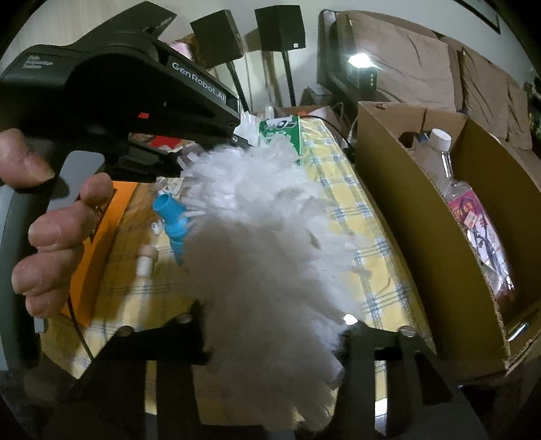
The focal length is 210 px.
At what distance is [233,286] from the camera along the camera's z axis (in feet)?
0.259

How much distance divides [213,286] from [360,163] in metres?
0.283

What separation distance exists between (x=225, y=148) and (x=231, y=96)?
1.47 inches

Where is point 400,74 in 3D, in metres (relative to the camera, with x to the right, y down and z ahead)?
(0.534, -0.587, 0.523)

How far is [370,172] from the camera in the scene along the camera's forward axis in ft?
0.811

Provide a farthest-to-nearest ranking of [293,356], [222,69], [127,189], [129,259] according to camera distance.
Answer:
[222,69]
[127,189]
[129,259]
[293,356]

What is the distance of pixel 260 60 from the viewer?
0.802m

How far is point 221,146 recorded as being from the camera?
12.4cm

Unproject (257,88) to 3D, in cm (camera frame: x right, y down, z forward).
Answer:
(-3.9, -71.2, 92.0)

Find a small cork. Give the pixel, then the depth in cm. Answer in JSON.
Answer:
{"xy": [145, 261], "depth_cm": 18.6}

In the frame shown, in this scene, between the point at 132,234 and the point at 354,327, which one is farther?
the point at 132,234

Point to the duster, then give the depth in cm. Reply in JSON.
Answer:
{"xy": [264, 237], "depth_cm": 8.7}

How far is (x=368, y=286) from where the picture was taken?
145mm

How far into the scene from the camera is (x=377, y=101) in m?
0.435

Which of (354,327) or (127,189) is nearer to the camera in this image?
(354,327)

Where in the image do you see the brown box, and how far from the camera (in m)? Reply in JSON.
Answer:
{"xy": [423, 237], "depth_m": 0.139}

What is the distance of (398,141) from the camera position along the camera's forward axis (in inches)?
6.30

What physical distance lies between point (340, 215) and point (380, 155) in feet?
0.309

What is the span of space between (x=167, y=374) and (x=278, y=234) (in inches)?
2.70

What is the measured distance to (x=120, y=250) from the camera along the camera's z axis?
0.739 feet
